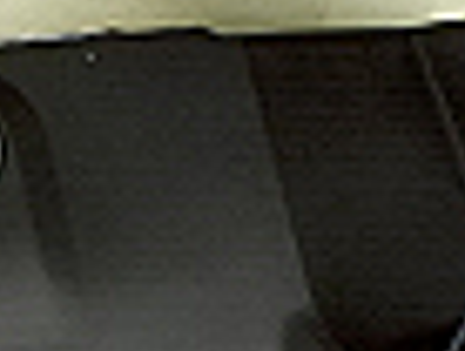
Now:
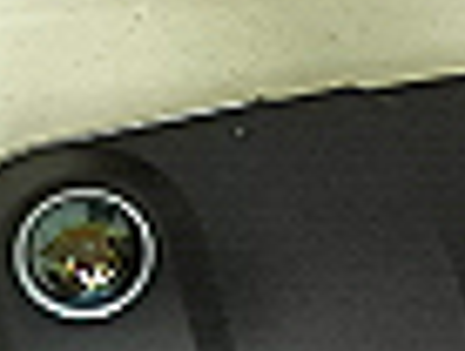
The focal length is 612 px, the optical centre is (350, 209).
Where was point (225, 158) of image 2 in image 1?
[74, 79]
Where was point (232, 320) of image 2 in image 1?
[72, 219]
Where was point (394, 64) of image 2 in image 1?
[275, 20]
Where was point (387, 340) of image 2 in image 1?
[214, 246]
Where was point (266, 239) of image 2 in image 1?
[108, 152]
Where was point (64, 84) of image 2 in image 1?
out of view
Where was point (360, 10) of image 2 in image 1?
out of view
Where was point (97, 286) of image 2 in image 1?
out of view
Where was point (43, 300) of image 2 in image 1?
out of view
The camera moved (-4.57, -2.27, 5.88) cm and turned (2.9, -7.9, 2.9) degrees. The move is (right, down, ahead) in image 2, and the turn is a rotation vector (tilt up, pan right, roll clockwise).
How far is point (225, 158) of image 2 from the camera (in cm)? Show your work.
Match in image 1: (74, 79)
Lens distortion: small
Without the rotation = (74, 79) rotated by (-2.9, 7.9, -2.9) degrees = (167, 128)
Disparity in x = 167 - 225 = -58 px
Pixels from centre = 167 - 350 = -183 px
Depth = (focal length · move right - pixels from centre · move ahead) / disparity = (612 · (-4.57) - (-183) · 5.88) / (-58) = (-2796.84 - (-1076.04)) / (-58) = -1720.8 / (-58) = 29.7 cm
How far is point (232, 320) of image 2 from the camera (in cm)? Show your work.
Match in image 1: (72, 219)
Lens distortion: small
Without the rotation = (72, 219) rotated by (-2.9, 7.9, -2.9) degrees = (169, 260)
Disparity in x = 169 - 232 = -63 px
Pixels from centre = 169 - 350 = -181 px
Depth = (focal length · move right - pixels from centre · move ahead) / disparity = (612 · (-4.57) - (-181) · 5.88) / (-63) = (-2796.84 - (-1064.28)) / (-63) = -1732.56 / (-63) = 27.5 cm
